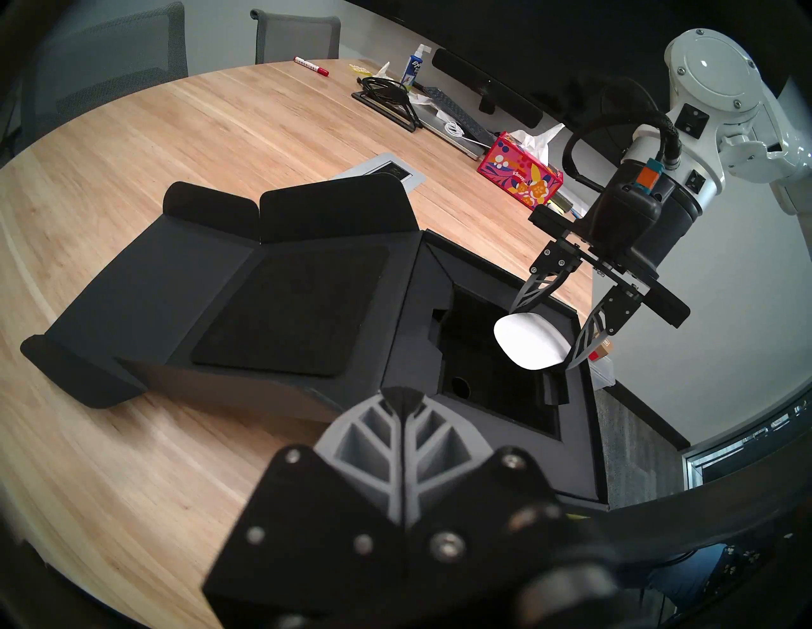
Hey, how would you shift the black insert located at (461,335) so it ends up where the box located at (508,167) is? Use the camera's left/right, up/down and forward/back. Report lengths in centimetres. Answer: Right 24 centimeters, then up 45 centimeters, then forward 51 centimeters
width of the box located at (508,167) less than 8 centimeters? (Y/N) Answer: N
